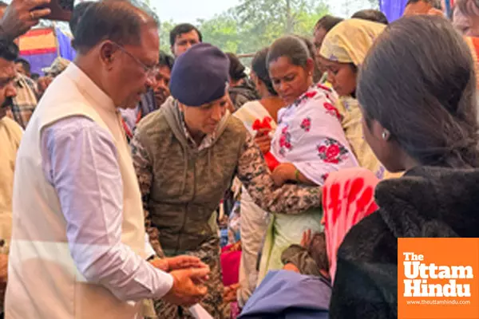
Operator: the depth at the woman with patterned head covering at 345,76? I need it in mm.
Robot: 2840 mm.
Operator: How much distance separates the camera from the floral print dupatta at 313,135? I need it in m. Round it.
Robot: 2.87 m.
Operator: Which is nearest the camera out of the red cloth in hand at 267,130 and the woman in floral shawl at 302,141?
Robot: The woman in floral shawl.
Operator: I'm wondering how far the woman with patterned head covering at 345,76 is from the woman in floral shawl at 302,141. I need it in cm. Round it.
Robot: 28 cm.
